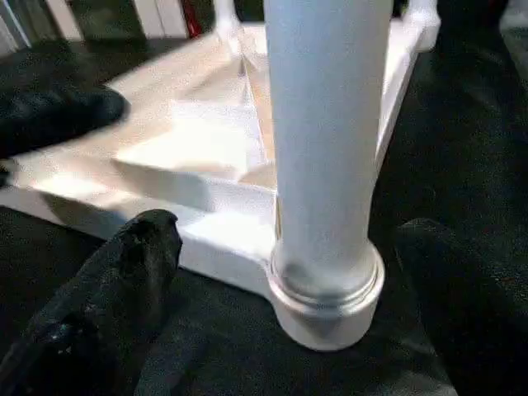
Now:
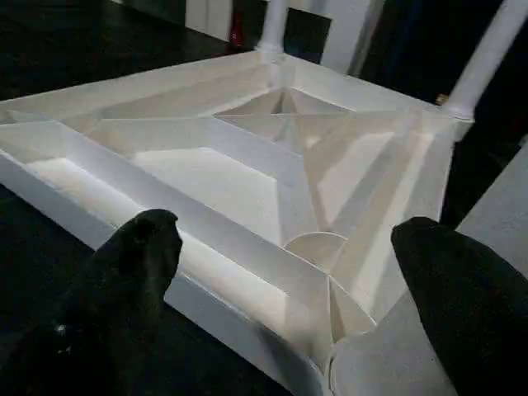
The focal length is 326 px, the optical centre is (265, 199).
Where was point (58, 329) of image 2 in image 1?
on the gripper
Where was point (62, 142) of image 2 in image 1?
[48, 167]
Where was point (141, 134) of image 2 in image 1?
[116, 139]
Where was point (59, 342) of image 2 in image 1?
on the gripper
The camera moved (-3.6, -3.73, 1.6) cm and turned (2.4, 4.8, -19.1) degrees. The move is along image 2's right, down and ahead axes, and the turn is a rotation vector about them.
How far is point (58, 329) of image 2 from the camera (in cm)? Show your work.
In image 1: it moves with the camera, so can't triangulate
Depth: about 5.7 cm
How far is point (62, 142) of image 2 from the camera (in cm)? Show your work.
In image 1: (48, 167)
Lens distortion: small
With the camera's turn undone = (48, 167) rotated by (-2.4, -4.8, 19.1) degrees = (31, 102)
Shift in y = 102 - 142 = -40 px
Pixels from centre = 102 - 199 = -97 px
Depth = (focal length * move down - pixels from centre * move ahead) / shift = (326 * (-3.73) - (-97) * 1.6) / (-40) = (-1215.98 - (-155.2)) / (-40) = -1060.78 / (-40) = 26.5 cm
